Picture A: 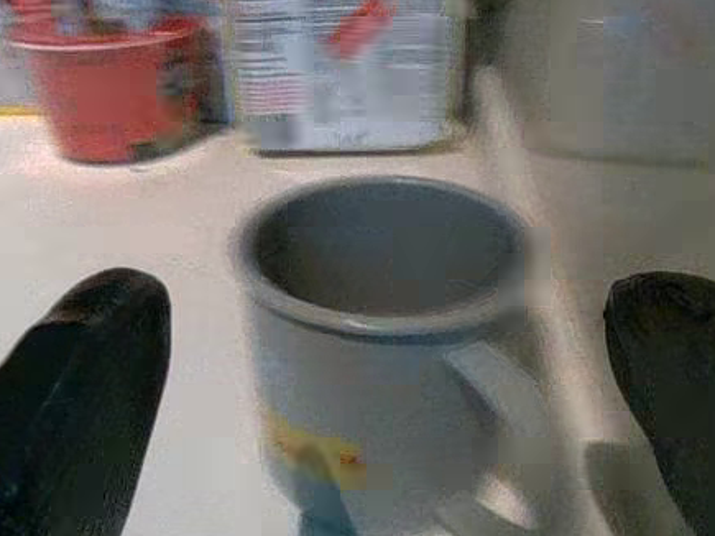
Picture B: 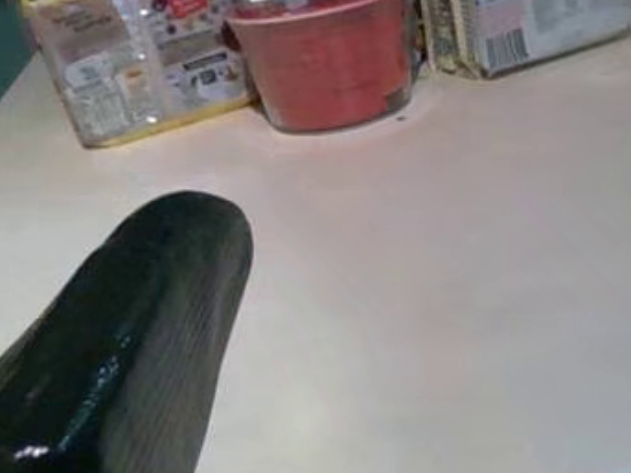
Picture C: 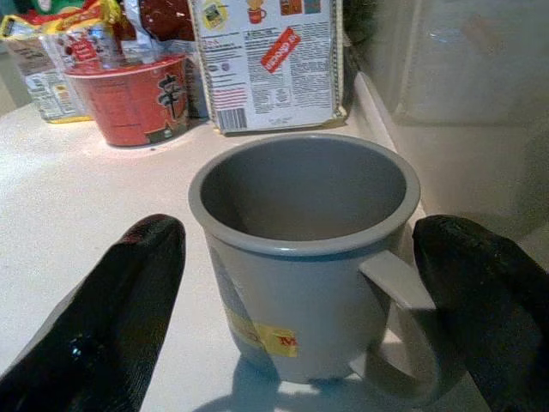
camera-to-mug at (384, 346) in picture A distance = 14.7 cm.
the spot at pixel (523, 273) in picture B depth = 29.2 cm.
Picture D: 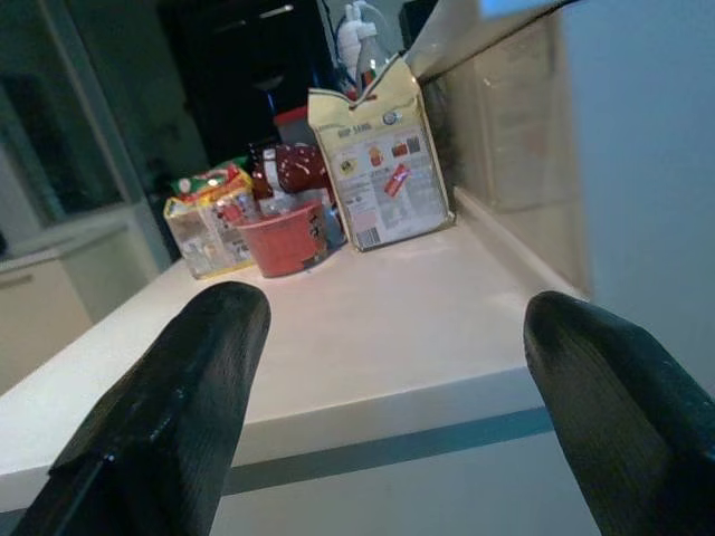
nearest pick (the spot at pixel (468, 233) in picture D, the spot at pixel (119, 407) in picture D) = The spot at pixel (119, 407) in picture D.
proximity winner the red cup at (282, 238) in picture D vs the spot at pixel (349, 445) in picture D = The spot at pixel (349, 445) in picture D.
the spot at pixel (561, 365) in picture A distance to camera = 20.8 cm.
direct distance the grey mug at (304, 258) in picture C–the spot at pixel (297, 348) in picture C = 4.4 cm.
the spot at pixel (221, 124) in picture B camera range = 54.5 cm.
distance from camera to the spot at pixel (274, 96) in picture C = 34.2 cm.
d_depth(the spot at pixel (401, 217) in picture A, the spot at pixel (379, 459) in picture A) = 3.6 cm.
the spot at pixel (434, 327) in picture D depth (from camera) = 36.5 cm.
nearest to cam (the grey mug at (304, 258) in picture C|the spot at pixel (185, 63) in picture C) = The grey mug at (304, 258) in picture C.
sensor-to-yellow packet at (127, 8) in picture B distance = 51.6 cm.
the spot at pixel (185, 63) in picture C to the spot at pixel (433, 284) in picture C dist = 36.3 cm.
